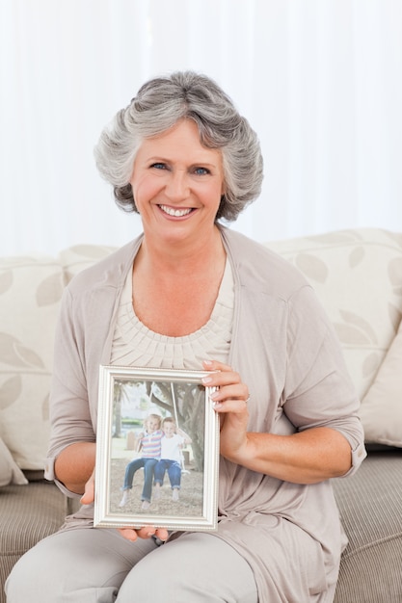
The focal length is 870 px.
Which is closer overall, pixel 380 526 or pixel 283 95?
pixel 380 526

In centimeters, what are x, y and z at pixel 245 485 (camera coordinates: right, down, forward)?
(8, 35, 164)

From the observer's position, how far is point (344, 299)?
234 cm

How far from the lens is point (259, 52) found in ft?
10.1

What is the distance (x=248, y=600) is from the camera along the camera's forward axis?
141 cm

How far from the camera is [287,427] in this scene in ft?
5.60

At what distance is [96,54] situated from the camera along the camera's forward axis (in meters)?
3.03

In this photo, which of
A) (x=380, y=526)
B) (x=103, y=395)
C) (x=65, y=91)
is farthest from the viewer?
(x=65, y=91)

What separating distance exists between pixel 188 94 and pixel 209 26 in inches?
62.9

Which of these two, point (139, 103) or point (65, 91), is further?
point (65, 91)

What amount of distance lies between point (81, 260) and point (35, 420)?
1.52ft

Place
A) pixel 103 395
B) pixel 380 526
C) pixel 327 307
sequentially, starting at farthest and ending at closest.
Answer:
pixel 327 307
pixel 380 526
pixel 103 395

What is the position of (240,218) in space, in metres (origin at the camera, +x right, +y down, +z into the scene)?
(0.14, -0.30, 3.12)

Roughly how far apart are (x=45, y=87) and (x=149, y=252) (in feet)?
4.96

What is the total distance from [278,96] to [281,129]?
0.12 meters

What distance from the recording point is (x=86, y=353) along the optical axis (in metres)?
1.69

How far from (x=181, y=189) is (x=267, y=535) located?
0.63 meters

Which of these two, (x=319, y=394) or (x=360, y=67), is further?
(x=360, y=67)

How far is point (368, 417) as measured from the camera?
86.1 inches

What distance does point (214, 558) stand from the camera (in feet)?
4.64

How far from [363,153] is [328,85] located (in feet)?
0.91

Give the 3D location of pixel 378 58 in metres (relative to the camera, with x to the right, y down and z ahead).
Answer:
(0.64, -0.87, 3.11)

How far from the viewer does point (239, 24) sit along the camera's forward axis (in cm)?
306
